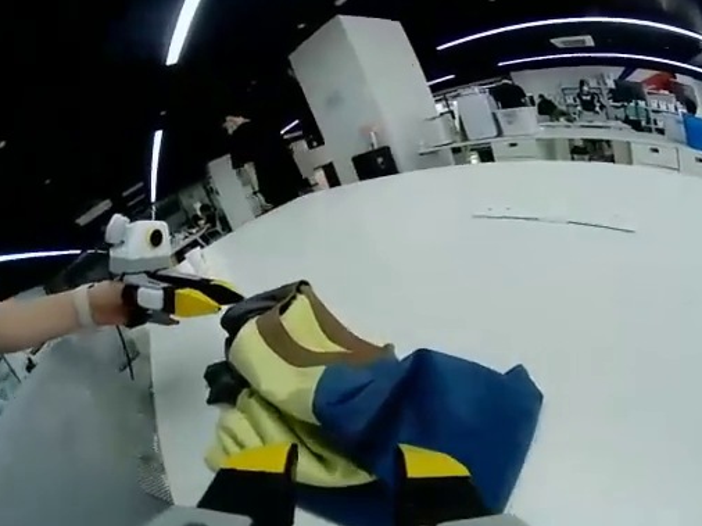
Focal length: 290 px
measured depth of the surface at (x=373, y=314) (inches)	12.3
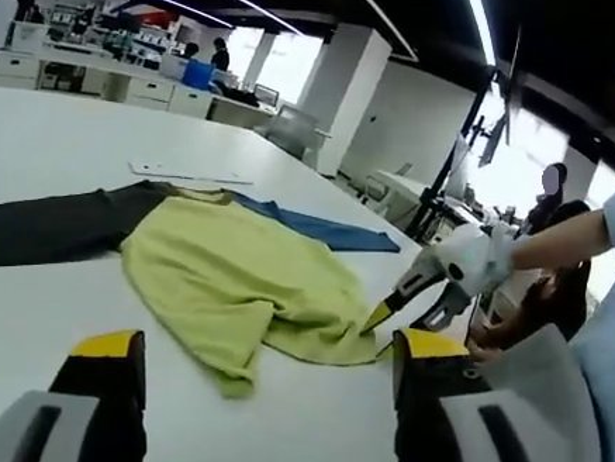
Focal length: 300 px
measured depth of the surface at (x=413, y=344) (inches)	4.0
